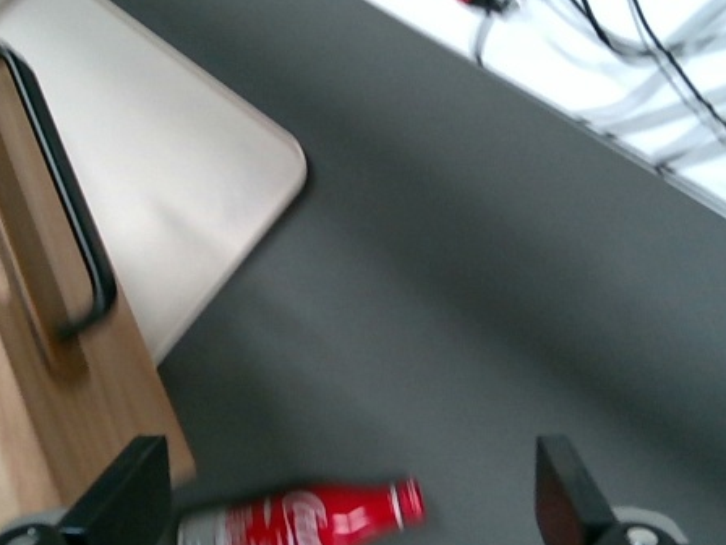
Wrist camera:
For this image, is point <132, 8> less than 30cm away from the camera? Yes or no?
No
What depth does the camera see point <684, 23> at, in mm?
Looks like 552mm.
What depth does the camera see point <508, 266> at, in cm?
The camera is 53.7cm from point <508, 266>.
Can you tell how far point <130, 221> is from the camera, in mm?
The depth is 583mm.
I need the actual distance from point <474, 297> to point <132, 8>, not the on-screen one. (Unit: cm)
Just about 44.2cm.
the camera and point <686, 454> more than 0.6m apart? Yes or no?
No
